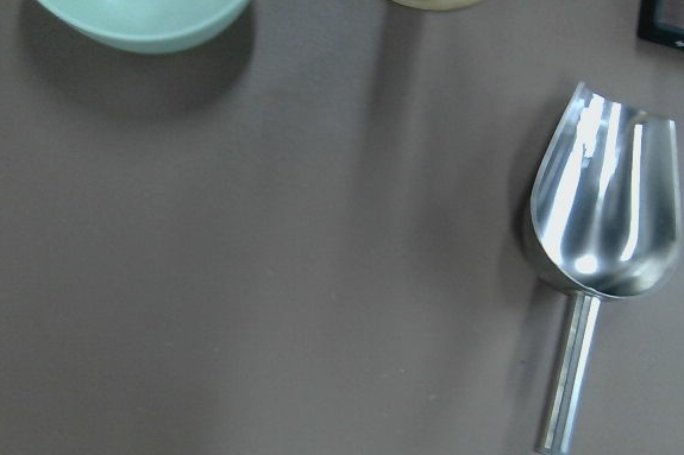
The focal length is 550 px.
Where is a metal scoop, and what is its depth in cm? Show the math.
Pixel: (601, 239)
Edge pixels: (538, 271), (671, 271)
Size in pixels = 671 - 538 = 133 px
Physical size: about 7.7 cm
Depth = focal length * physical size / size in pixels = 550 * 7.7 / 133 = 31.8 cm
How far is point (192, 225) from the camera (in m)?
0.325
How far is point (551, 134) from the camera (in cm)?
36.3
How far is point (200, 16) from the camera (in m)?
0.325
